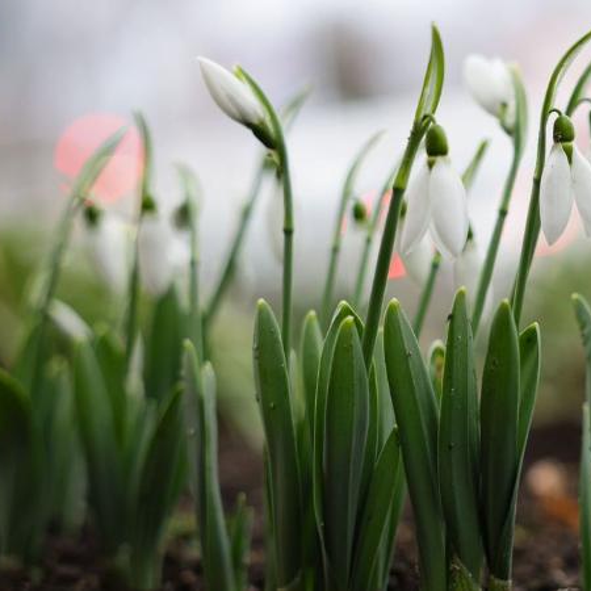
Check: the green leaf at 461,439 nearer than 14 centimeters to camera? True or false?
False.
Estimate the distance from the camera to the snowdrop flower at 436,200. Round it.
Around 29 centimeters.
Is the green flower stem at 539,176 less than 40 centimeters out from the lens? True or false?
True.
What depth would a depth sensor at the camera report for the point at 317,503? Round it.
Around 32 centimeters.
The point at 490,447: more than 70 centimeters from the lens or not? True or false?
False.
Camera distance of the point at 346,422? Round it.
Around 31 centimeters.
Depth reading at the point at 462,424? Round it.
Around 31 centimeters.
